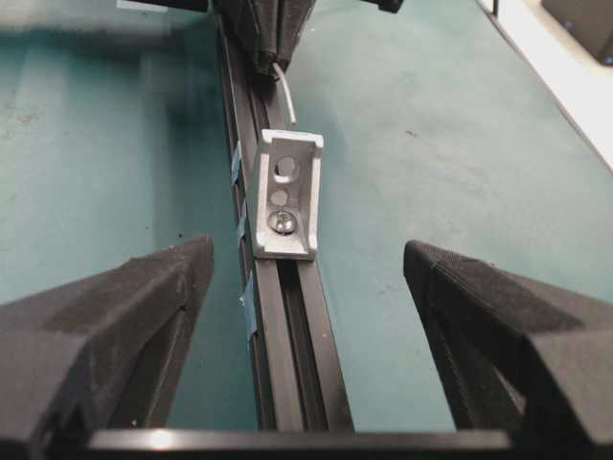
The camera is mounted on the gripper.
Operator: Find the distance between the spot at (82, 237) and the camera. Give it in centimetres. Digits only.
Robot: 21.9
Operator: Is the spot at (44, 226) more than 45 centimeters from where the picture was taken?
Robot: no
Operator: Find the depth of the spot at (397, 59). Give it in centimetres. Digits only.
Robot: 36.8
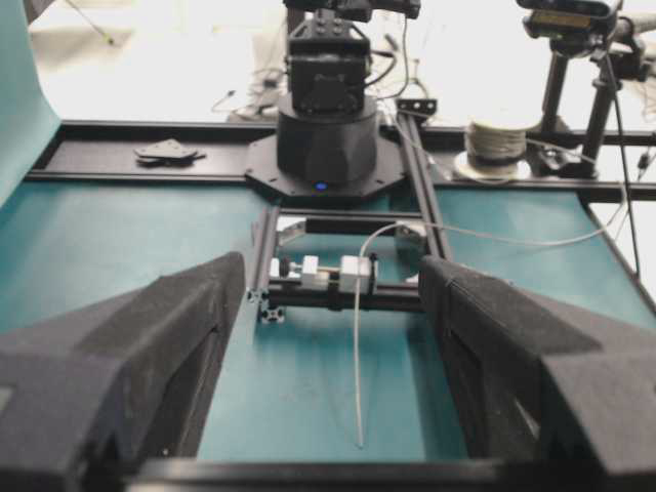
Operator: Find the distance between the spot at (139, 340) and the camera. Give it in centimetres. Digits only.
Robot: 10.9
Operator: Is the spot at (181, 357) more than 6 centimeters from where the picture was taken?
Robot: yes
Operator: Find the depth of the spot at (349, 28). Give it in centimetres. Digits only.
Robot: 73.0
